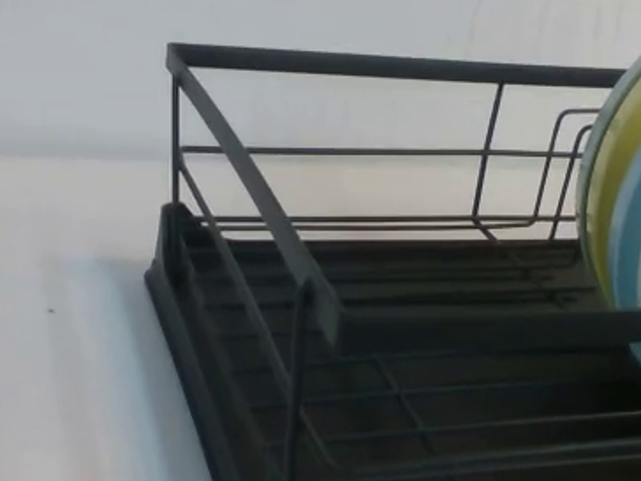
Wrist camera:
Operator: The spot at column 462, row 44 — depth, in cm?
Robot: 70.0
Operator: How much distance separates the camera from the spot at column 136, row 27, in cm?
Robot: 65.0
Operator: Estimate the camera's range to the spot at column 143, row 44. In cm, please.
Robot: 65.6
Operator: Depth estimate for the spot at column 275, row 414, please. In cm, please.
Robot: 42.7
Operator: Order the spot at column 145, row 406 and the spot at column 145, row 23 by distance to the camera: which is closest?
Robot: spot at column 145, row 406
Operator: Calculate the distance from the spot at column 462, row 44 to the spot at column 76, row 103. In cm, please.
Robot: 25.0
